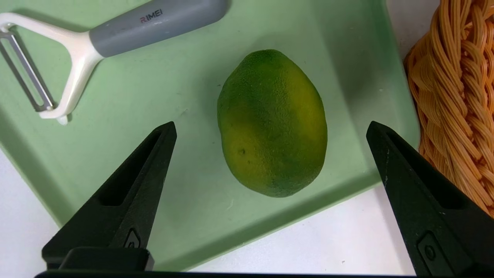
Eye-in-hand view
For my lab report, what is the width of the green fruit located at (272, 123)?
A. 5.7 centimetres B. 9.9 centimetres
A.
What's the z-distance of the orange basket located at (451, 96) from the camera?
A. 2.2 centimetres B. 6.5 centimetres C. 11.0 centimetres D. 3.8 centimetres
C.
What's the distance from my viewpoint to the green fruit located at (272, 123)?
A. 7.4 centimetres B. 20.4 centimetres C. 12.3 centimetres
C.
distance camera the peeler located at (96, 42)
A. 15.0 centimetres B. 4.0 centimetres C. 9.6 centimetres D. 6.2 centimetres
A.
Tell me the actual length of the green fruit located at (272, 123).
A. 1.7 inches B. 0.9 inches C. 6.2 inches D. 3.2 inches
D.
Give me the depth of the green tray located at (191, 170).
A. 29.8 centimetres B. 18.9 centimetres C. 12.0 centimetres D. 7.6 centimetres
B.
